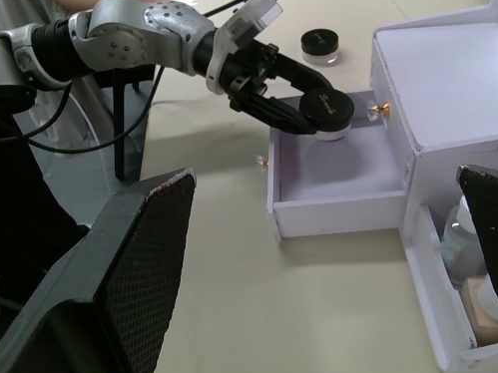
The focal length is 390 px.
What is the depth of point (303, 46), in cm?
54.3
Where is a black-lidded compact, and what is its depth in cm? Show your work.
Pixel: (326, 107)
Endpoints: (315, 89), (345, 136)
Size in pixels = sqrt((345 - 315)**2 + (136 - 89)**2) = 56 px
Real size ~ 5.4 cm
Depth = focal length * real size / size in pixels = 390 * 5.4 / 56 = 37.6 cm
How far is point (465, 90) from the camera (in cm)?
30.4
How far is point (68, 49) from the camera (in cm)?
37.5
